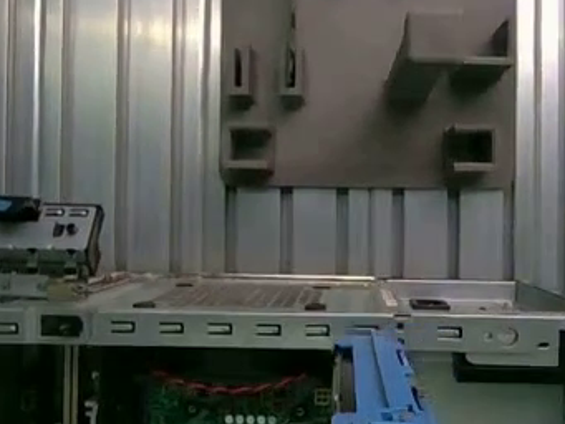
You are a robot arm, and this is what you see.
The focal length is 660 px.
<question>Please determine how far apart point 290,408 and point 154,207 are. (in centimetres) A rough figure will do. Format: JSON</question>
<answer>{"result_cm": 17}</answer>
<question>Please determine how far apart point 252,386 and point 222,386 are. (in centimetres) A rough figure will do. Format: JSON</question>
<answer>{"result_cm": 2}</answer>
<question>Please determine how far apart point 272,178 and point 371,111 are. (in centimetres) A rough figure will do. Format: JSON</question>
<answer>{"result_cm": 8}</answer>
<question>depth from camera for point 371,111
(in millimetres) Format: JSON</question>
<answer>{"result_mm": 457}</answer>
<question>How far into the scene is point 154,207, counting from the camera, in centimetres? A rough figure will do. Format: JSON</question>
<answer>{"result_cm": 48}</answer>
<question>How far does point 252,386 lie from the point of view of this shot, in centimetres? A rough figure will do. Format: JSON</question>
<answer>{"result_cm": 45}</answer>
